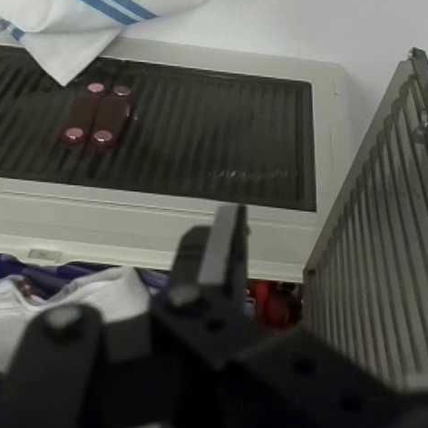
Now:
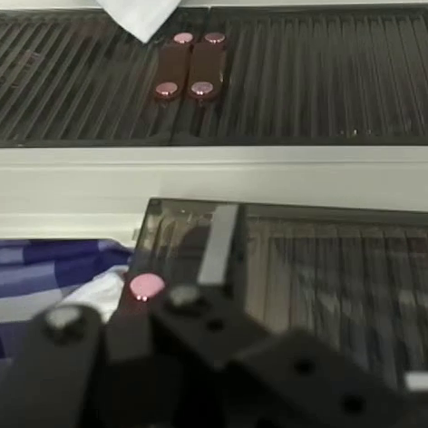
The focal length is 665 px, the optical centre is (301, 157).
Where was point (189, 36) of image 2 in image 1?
[100, 87]
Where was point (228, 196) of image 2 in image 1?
[110, 231]
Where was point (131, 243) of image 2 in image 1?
[26, 259]
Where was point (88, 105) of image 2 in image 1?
[9, 135]
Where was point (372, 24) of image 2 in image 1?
[253, 94]
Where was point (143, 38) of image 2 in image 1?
[62, 83]
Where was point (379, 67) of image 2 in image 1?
[249, 134]
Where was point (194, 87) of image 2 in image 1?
[97, 135]
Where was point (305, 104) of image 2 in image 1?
[183, 160]
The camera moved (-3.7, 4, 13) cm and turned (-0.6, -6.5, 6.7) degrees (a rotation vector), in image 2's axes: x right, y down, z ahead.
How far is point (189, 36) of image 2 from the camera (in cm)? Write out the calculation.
Match in image 1: (100, 87)
Lens distortion: small
Corrected for the turn = (100, 87) rotated by (0.6, 6.5, -6.7) degrees = (173, 101)
Disparity in y = 101 − 36 = 65 px
Pixels from centre = 101 − 157 = -56 px
Depth = (focal length × move down − pixels from centre × move ahead) ÷ disparity = (665 × 4 − (-56) × 13) ÷ 65 = (2660 − (-728)) ÷ 65 = 3388 ÷ 65 = 52.1 cm
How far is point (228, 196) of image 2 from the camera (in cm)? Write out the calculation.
Match in image 1: (110, 231)
Lens distortion: small
Corrected for the turn = (110, 231) rotated by (0.6, 6.5, -6.7) degrees = (199, 239)
Disparity in y = 239 − 196 = 43 px
Pixels from centre = 239 − 157 = 82 px
Depth = (focal length × move down − pixels from centre × move ahead) ÷ disparity = (665 × 4 − 82 × 13) ÷ 43 = (2660 − 1066) ÷ 43 = 1594 ÷ 43 = 37.1 cm
